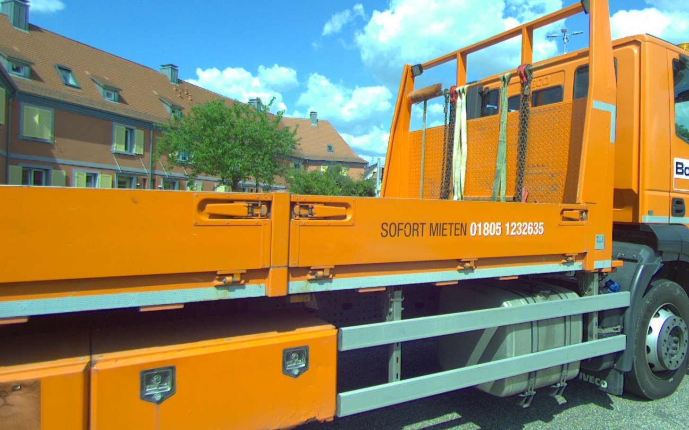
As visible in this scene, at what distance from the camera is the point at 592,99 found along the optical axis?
3109 mm

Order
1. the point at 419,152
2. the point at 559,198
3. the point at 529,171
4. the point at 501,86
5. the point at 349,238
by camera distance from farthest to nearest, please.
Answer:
the point at 419,152
the point at 501,86
the point at 529,171
the point at 559,198
the point at 349,238

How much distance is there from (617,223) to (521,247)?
5.77ft

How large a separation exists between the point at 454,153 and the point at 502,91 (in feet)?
3.19

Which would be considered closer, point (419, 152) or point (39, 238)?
point (39, 238)

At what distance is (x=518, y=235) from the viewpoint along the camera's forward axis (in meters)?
2.68

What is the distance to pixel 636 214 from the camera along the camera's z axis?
358 centimetres

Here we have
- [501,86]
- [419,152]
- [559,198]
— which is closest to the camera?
[559,198]

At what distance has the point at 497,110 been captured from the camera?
478 cm

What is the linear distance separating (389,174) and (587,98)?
246 cm

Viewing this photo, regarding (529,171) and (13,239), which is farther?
(529,171)

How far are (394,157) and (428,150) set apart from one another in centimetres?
49

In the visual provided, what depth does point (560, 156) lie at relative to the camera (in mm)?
3427

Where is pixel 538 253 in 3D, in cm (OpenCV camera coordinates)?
(119, 22, 277)

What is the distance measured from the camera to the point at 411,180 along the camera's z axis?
518 cm

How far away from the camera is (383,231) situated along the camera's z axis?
7.29 feet

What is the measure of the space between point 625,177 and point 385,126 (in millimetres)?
2374

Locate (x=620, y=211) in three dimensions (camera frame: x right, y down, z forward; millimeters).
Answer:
(2266, -29, 3703)

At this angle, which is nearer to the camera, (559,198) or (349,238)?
(349,238)

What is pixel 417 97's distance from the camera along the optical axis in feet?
16.5

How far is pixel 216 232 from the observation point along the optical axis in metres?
1.86

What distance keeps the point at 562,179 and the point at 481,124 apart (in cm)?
99

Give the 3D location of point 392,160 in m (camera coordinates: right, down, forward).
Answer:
(0.55, -0.60, 5.22)
